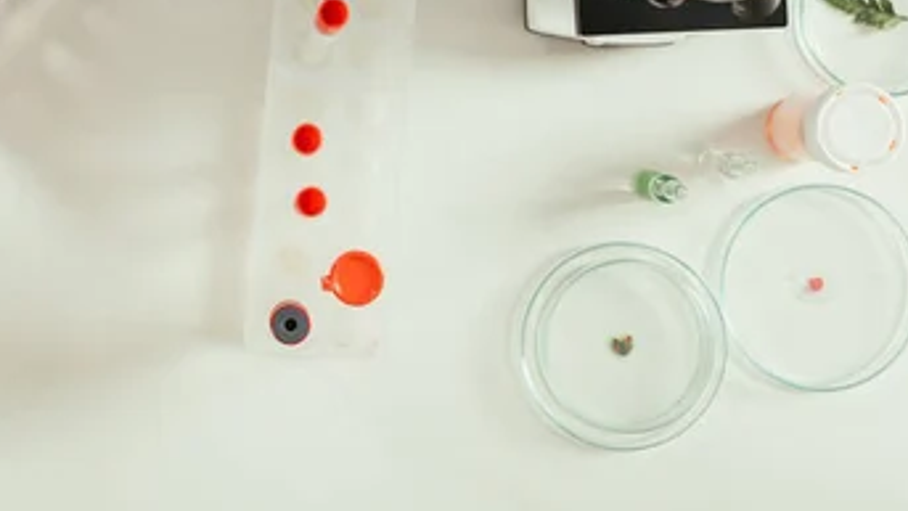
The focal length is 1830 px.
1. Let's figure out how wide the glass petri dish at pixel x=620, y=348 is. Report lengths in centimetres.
About 9.4 centimetres.
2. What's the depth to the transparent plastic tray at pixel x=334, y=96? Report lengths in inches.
It's about 33.4 inches away.
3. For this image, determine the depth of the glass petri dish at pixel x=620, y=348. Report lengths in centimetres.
The depth is 84.2 centimetres.
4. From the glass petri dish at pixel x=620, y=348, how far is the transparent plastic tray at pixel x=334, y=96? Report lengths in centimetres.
About 17.5 centimetres, straight-line.
